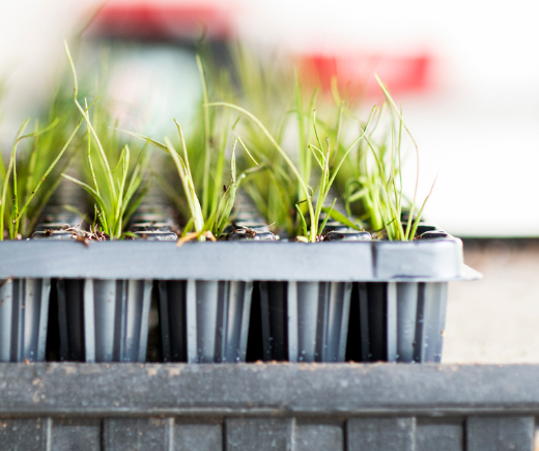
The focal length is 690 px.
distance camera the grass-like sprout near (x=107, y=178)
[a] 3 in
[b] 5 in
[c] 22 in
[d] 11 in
[d]
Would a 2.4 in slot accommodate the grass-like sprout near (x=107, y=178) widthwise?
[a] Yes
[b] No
[a]
